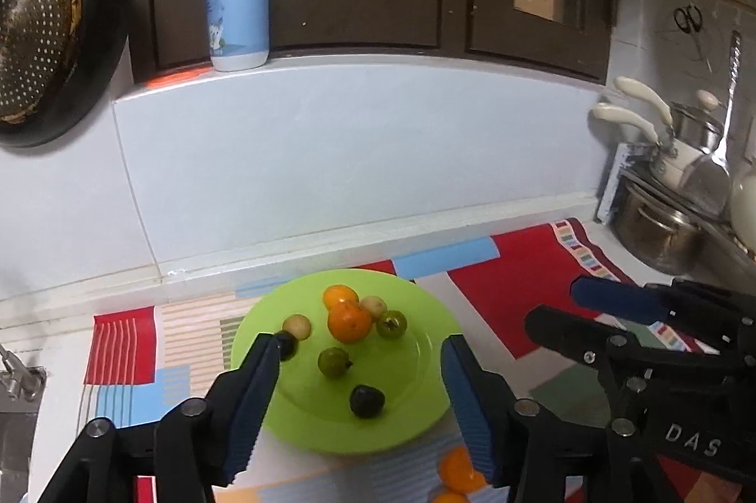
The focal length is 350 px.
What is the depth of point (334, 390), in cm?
27.9
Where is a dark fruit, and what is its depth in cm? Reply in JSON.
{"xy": [365, 400], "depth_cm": 25.0}
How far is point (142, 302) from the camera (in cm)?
33.0
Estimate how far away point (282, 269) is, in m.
0.374
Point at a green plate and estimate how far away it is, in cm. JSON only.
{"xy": [308, 413], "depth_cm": 25.8}
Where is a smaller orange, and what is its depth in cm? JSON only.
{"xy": [459, 476], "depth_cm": 19.2}
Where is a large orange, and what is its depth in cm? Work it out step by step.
Pixel: (350, 322)
Opposite edges: (330, 310), (366, 335)
Size in pixels = √((366 - 330)² + (335 - 310)²) = 44 px
Real size ≈ 4.0 cm
Distance from the camera = focal length × real size / size in pixels = 350 × 4.0 / 44 = 31.8 cm
